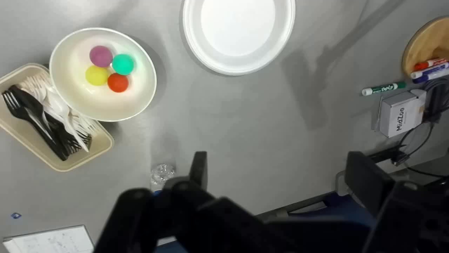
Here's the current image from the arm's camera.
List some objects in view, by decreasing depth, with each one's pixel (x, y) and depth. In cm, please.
- small white box: [401, 112], 68.4 cm
- green marker: [367, 91], 66.2 cm
- clear plastic bottle: [160, 173], 64.8 cm
- red marker: [421, 66], 64.3 cm
- blue marker: [416, 75], 64.0 cm
- round wooden board: [434, 34], 61.9 cm
- black plastic fork: [72, 146], 57.2 cm
- white foam plate: [235, 37], 53.7 cm
- beige tray: [21, 130], 52.0 cm
- black plastic fork: [13, 104], 50.3 cm
- colored ball: [117, 82], 49.7 cm
- colored ball: [95, 75], 48.7 cm
- colored ball: [123, 64], 48.0 cm
- white bowl: [69, 60], 47.3 cm
- colored ball: [101, 56], 46.9 cm

